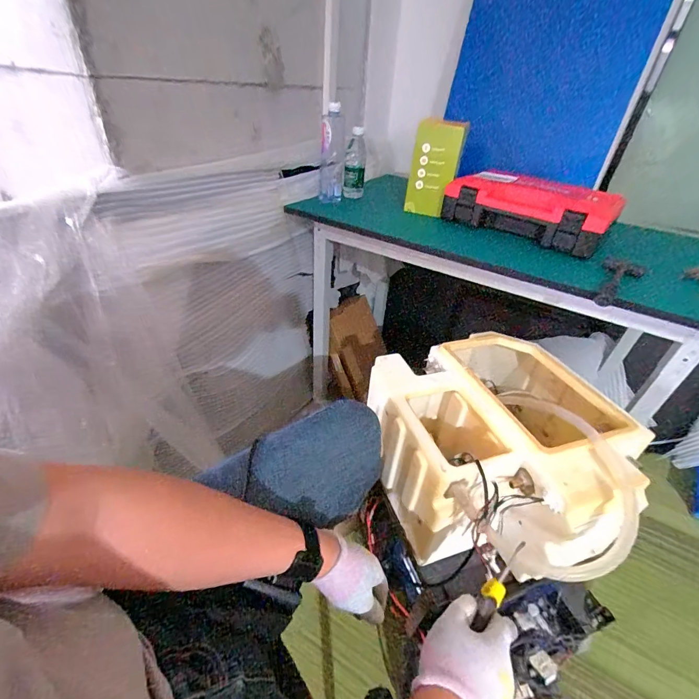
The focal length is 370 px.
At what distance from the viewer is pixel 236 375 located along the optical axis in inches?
35.90

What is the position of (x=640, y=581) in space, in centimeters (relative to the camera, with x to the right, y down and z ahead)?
(77.1, 61.5, 97.1)

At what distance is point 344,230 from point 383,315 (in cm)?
67.8

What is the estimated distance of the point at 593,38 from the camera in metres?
0.99

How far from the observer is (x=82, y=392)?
2.111 ft

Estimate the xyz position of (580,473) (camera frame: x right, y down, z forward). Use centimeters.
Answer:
(33.1, 17.7, 52.6)

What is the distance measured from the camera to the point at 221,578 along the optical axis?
0.34 metres

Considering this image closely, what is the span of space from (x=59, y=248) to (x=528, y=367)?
911 millimetres

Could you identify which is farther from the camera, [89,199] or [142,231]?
[142,231]

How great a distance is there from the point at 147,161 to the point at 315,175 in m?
0.43

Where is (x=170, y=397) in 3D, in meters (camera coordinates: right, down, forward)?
(-0.386, 0.104, 0.791)

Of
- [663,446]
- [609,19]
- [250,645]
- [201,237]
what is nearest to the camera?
[250,645]

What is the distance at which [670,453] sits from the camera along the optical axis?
1.26m

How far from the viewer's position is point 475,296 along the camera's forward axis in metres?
1.42

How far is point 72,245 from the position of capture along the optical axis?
573 mm

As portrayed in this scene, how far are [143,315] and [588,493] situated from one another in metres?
0.80

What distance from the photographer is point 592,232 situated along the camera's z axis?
768 millimetres

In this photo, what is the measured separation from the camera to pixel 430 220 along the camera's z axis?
995mm

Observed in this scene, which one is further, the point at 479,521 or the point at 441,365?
the point at 441,365

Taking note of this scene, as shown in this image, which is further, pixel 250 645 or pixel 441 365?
pixel 441 365

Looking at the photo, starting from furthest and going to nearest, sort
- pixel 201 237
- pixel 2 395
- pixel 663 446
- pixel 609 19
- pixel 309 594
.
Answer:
pixel 663 446 > pixel 609 19 > pixel 309 594 > pixel 201 237 > pixel 2 395

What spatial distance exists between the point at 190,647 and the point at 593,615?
814 mm

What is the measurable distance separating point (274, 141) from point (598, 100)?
36.95 inches
